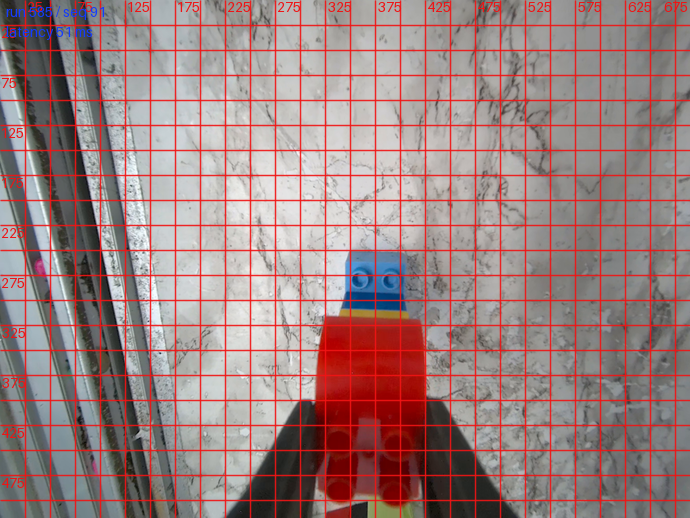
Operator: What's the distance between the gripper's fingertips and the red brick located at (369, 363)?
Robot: 2.5 centimeters.
